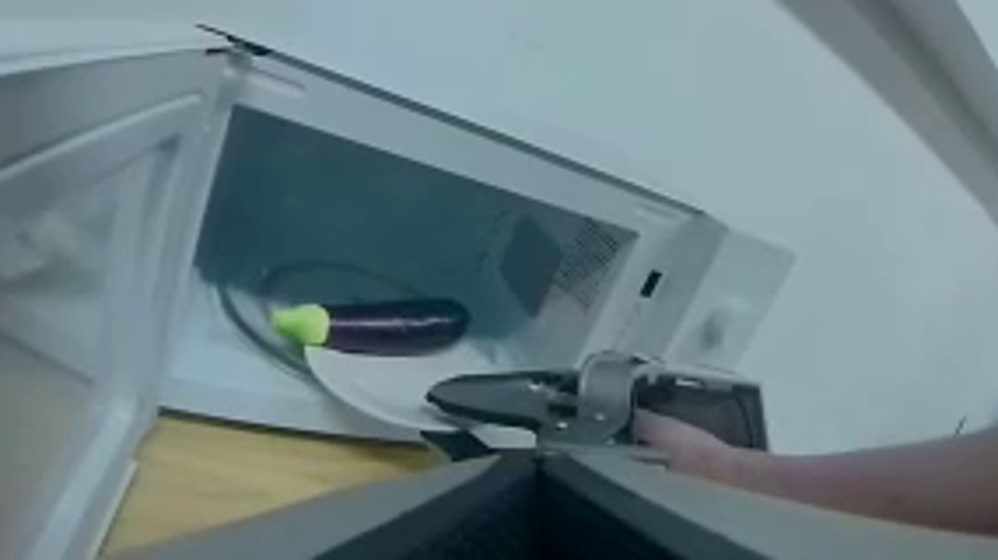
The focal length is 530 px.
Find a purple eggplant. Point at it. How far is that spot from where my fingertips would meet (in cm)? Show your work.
Where the fingertips would meet: at (570, 448), depth ~ 11.0 cm
Purple eggplant: at (372, 327), depth ~ 39.1 cm
Ahead = object depth - fingertip depth = 39.1 - 11.0 = 28.1 cm
Right of the fingertips ~ -13.2 cm
Down from the fingertips ~ 4.1 cm
Straight-line distance = sqrt(ahead**2 + right**2 + down**2) = sqrt(28.1**2 + (-13.2)**2 + 4.1**2) = 31.3 cm
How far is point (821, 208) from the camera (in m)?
0.95
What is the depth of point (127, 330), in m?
0.23
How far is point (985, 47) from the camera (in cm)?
78.6
